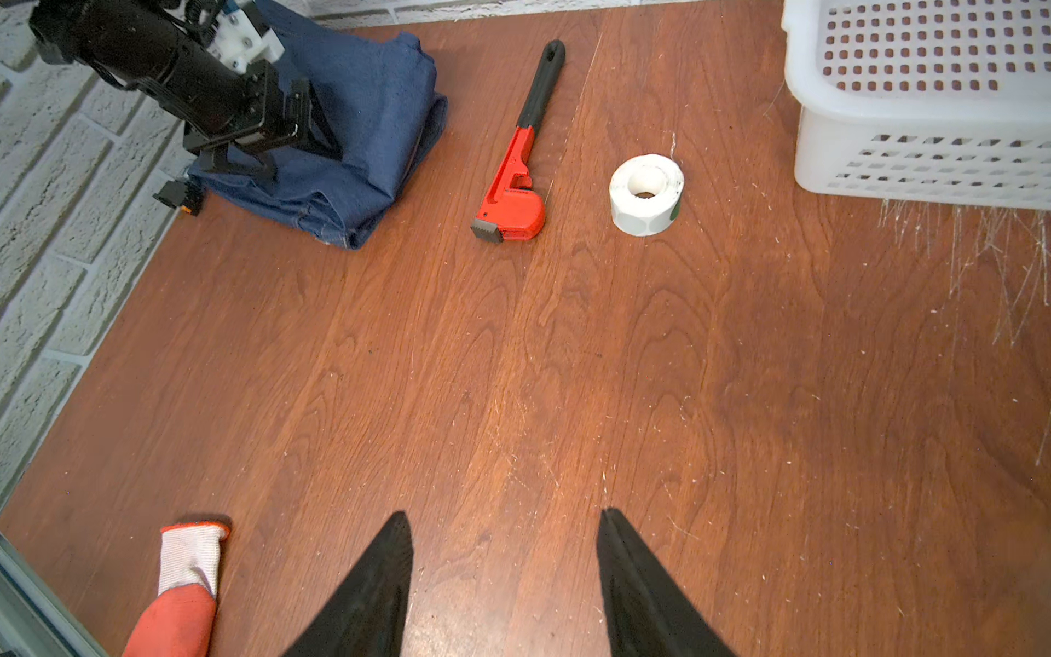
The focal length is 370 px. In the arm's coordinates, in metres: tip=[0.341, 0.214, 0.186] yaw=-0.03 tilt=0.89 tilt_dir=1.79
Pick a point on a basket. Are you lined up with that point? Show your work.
Basket: pixel (917, 80)
Spot straight below the gripper: (578, 498)
Error right in the picture ≈ 0.270 m
Error up in the picture ≈ 0.266 m
Picture right, in the arm's axes = (cos(yaw), sin(yaw)) = (cos(-0.03), sin(-0.03)) = (1.000, -0.030)
Picture up, in the arm's axes = (-sin(yaw), cos(yaw)) = (0.030, 1.000)
Move = error right · picture right + error up · picture up = 0.270 · (1.000, -0.030) + 0.266 · (0.030, 1.000) = (0.278, 0.258) m
Goal = tip + move = (0.341, 0.214) + (0.278, 0.258) = (0.619, 0.472) m
Distance to move = √(0.278² + 0.258²) = 0.379 m
Lined up (within 0.02 m)? 0.379 ≥ 0.02, so no
